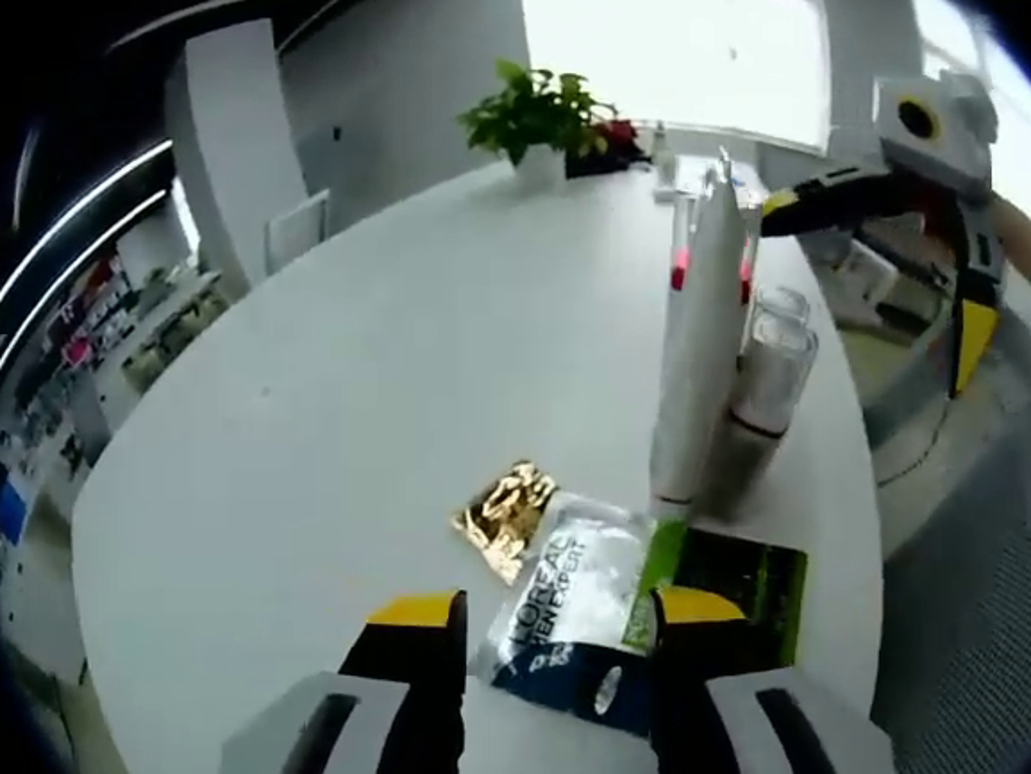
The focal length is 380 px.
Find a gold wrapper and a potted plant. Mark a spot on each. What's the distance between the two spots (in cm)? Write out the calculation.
Gold wrapper: pixel (499, 521), depth ≈ 21.9 cm
Potted plant: pixel (544, 118), depth ≈ 67.4 cm
Difference across the image ≈ 78.8 cm
Depth difference = 67.4 - 21.9 = 45.5 cm
Total distance = sqrt(difference across the image^2 + depth difference^2) = sqrt(78.8^2 + 45.5^2) = 91.0 cm
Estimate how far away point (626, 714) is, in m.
0.136
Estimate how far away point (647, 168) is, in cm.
97.3
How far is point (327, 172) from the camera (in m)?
2.090
